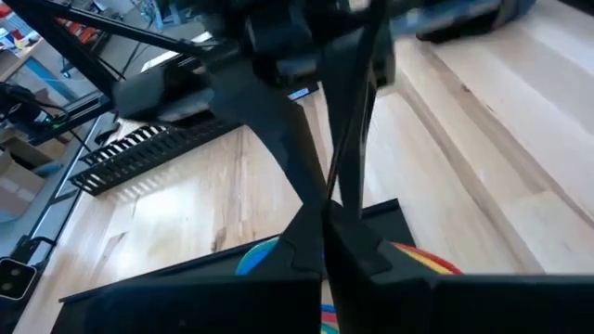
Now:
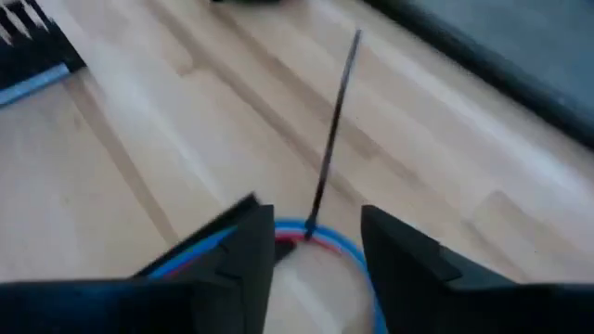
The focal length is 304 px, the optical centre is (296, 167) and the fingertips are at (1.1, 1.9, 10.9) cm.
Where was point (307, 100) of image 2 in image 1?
[484, 126]
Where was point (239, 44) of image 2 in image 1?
[436, 78]
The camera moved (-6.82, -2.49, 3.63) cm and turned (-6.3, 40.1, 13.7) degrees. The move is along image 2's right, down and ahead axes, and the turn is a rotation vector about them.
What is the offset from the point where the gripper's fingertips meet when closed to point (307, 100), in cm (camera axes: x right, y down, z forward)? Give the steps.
In image 1: (484, 126)
Lens distortion: small
Without the rotation = (484, 126) rotated by (6.3, -40.1, -13.7) degrees = (237, 84)
Shift in x = 237 - 307 = -70 px
Pixels from centre = 237 - 296 = -59 px
Depth = (focal length * move right - pixels from centre * move ahead) / shift = (304 * (-6.82) - (-59) * 3.63) / (-70) = (-2073.28 - (-214.17)) / (-70) = -1859.11 / (-70) = 26.6 cm
Right of the camera = (x - centre x) * depth / focal length = (307 - 296) * 26.6 / 304 = 1.0 cm
Down from the camera = (y - centre y) * depth / focal length = (100 - 167) * 26.6 / 304 = -5.9 cm
Offset = (right, down, depth) - fingertips = (1.0, -5.9, 26.6) - (1.1, 1.9, 10.9) = (-0.1, -7.8, 15.7) cm
If I closed now, would that point be between the fingertips? no
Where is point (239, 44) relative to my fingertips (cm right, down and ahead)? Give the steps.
In image 1: (436, 78)
Lens distortion: small
Without the rotation = (436, 78) rotated by (6.3, -40.1, -13.7) degrees = (186, 39)
Shift in x = 186 - 239 = -53 px
Pixels from centre = 186 - 296 = -110 px
Depth = (focal length * move right - pixels from centre * move ahead) / shift = (304 * (-6.82) - (-110) * 3.63) / (-53) = (-2073.28 - (-399.3)) / (-53) = -1673.98 / (-53) = 31.6 cm
Right of the camera = (x - centre x) * depth / focal length = (239 - 296) * 31.6 / 304 = -5.9 cm
Down from the camera = (y - centre y) * depth / focal length = (44 - 167) * 31.6 / 304 = -12.8 cm
Offset = (right, down, depth) - fingertips = (-5.9, -12.8, 31.6) - (1.1, 1.9, 10.9) = (-7.0, -14.7, 20.7) cm
If I closed now, would that point be between the fingertips? no
